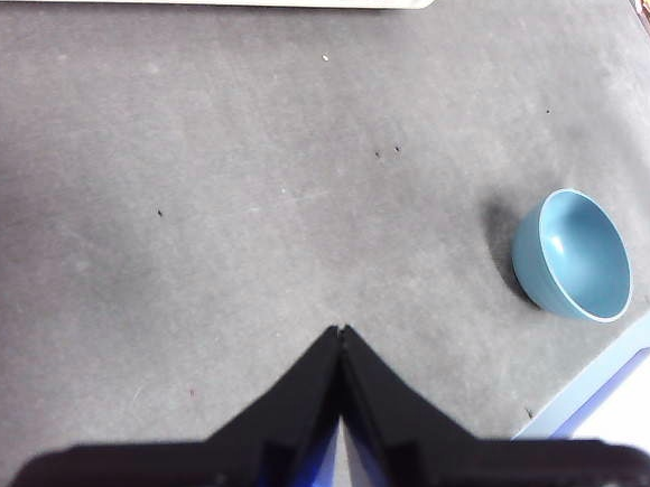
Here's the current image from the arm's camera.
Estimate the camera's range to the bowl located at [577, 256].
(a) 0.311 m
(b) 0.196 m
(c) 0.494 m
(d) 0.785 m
c
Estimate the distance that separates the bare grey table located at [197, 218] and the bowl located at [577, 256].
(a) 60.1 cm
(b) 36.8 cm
b
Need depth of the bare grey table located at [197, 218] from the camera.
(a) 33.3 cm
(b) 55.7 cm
a
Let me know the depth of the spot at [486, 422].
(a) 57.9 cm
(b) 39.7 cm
b
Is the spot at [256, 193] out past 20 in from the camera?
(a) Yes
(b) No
b
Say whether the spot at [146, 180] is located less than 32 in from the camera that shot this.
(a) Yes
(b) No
a
